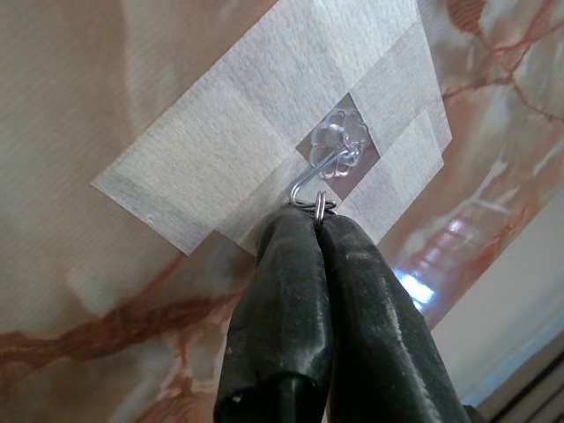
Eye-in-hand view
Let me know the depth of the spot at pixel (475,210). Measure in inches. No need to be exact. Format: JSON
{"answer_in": 7}
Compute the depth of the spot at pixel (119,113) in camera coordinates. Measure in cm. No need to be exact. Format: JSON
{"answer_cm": 7}
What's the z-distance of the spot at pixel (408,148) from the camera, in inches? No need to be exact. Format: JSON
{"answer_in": 5}
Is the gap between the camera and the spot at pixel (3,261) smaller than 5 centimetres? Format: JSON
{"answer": false}
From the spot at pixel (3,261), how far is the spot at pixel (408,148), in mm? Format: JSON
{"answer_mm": 119}
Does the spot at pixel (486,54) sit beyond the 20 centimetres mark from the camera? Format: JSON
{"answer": false}
